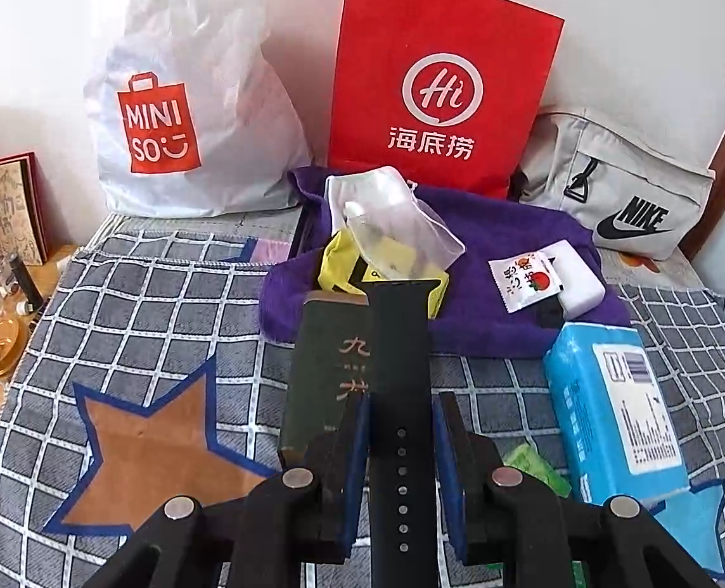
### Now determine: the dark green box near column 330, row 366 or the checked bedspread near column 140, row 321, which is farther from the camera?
The more distant is the checked bedspread.

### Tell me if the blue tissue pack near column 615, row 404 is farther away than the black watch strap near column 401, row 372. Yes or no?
yes

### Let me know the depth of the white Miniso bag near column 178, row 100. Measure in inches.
Maybe 11.0 inches.

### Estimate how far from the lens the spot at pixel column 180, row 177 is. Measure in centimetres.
34.2 centimetres or so.

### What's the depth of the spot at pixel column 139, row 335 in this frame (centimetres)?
Close to 30.0 centimetres.

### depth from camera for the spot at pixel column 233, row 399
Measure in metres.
Around 0.273 metres.

